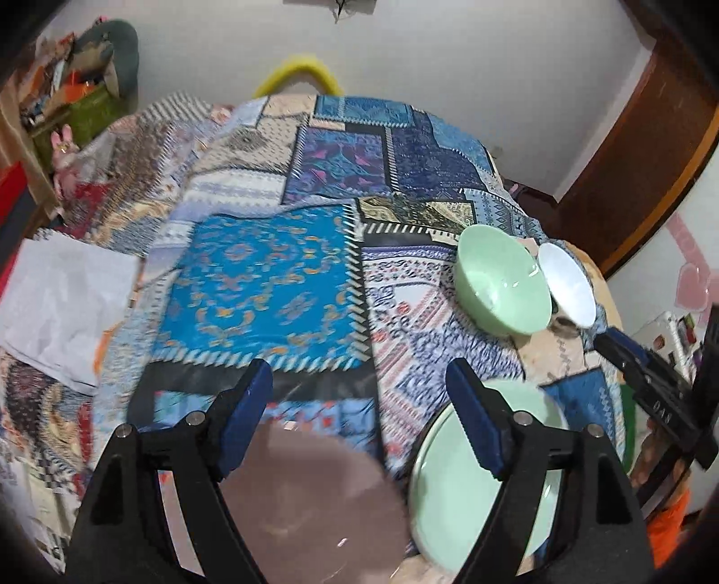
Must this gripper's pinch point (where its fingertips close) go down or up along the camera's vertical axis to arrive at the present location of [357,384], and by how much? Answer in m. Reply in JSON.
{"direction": "down", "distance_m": 0.045}

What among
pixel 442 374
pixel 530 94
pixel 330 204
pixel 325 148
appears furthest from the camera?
pixel 530 94

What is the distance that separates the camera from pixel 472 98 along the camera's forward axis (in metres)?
1.20

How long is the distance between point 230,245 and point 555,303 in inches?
15.92

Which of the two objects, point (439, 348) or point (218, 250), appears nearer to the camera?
point (439, 348)

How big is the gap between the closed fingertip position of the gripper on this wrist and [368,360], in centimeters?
11.5

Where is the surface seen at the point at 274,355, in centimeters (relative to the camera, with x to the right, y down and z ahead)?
(-7.3, 5.5, 22.5)

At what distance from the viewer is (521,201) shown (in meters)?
1.81

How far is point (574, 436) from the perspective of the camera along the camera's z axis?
0.06 m

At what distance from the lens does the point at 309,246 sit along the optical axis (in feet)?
0.98

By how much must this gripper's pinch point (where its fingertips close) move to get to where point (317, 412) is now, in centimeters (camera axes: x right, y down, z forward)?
(-3.5, 6.4, 7.7)

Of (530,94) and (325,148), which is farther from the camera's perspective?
(530,94)

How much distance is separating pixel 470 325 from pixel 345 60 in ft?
4.46

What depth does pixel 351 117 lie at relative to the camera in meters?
0.59

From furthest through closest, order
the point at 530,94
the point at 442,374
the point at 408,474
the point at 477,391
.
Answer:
the point at 530,94 > the point at 442,374 > the point at 408,474 > the point at 477,391

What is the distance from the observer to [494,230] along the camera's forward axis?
31.1 centimetres

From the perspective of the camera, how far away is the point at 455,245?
333 mm

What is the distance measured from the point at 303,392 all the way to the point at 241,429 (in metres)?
0.14

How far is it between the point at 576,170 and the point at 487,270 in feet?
7.41

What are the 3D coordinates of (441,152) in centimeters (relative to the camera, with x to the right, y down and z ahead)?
(19.0, -32.3, 56.5)

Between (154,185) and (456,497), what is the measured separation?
0.83 metres

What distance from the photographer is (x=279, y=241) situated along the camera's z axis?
0.29m

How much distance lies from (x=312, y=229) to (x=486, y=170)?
1.844ft

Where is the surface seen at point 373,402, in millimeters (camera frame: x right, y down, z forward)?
(12, 94, 220)

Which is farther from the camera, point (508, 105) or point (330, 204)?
point (508, 105)

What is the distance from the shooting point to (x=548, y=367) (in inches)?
10.82

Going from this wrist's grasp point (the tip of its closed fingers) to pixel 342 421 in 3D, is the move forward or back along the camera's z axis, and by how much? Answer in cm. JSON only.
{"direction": "forward", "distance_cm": 7.8}
